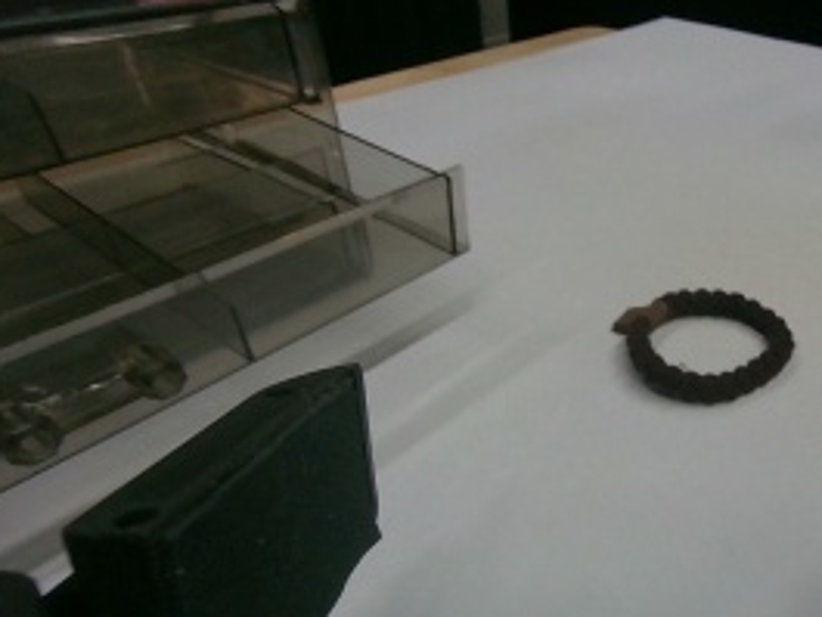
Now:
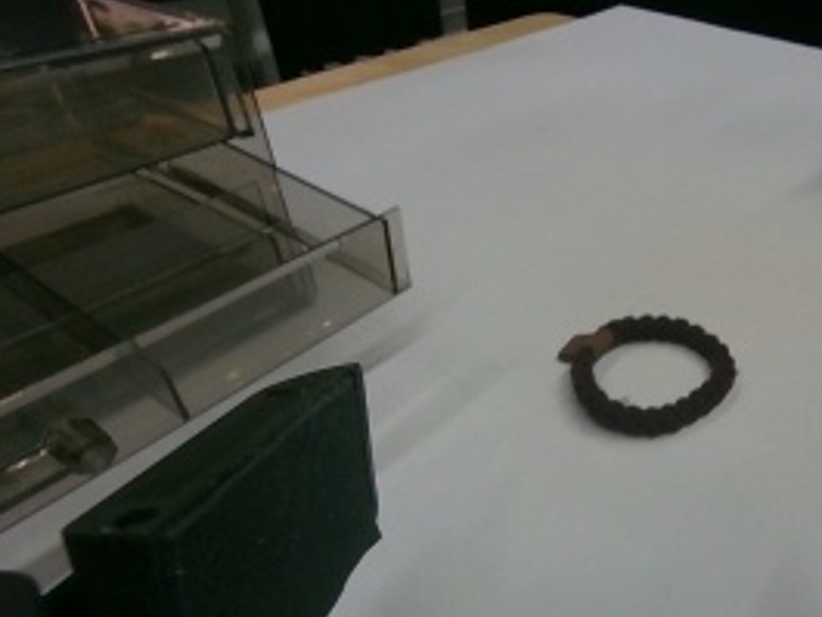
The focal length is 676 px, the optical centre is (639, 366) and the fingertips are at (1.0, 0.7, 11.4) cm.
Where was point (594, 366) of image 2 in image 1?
[650, 335]
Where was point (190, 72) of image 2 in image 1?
[263, 38]
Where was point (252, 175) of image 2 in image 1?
[316, 141]
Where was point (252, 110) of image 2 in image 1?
[322, 77]
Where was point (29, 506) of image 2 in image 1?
[103, 429]
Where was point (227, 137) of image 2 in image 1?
[295, 103]
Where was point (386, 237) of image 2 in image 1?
[448, 196]
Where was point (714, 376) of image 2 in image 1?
[772, 347]
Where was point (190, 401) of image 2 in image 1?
[255, 344]
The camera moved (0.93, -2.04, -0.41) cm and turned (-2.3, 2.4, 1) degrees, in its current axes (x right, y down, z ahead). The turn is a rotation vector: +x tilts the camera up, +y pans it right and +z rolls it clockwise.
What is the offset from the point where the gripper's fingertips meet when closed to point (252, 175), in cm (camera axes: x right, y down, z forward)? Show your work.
Same point in image 1: (316, 141)
Lens distortion: small
Corrected for the turn = (316, 141) rotated by (2.3, -2.4, -1) degrees = (271, 111)
Shift in y = 111 - 175 = -64 px
Pixels from centre = 111 - 366 = -255 px
Depth = (focal length * move down - pixels from centre * move ahead) / shift = (676 * (-2.04) - (-255) * (-0.41)) / (-64) = (-1379.04 - 104.55) / (-64) = -1483.59 / (-64) = 23.2 cm
Right of the camera = (x - centre x) * depth / focal length = (252 - 639) * 23.2 / 676 = -13.3 cm
Down from the camera = (y - centre y) * depth / focal length = (175 - 366) * 23.2 / 676 = -6.6 cm
From the fingertips = (right, down, depth) - fingertips = (-13.3, -6.6, 23.2) - (1.0, 0.7, 11.4) = (-14.3, -7.3, 11.8) cm
Between the fingers? no
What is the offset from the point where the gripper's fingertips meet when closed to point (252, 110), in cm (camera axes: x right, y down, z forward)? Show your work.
Same point in image 1: (322, 77)
Lens distortion: small
Corrected for the turn = (322, 77) rotated by (2.3, -2.4, -1) degrees = (275, 44)
Shift in y = 44 - 110 = -66 px
Pixels from centre = 44 - 366 = -322 px
Depth = (focal length * move down - pixels from centre * move ahead) / shift = (676 * (-2.04) - (-322) * (-0.41)) / (-66) = (-1379.04 - 132.02) / (-66) = -1511.06 / (-66) = 22.9 cm
Right of the camera: about -13.2 cm
Down from the camera: about -8.8 cm
From the fingertips = (right, down, depth) - fingertips = (-13.2, -8.8, 22.9) - (1.0, 0.7, 11.4) = (-14.2, -9.5, 11.5) cm
Between the fingers? no
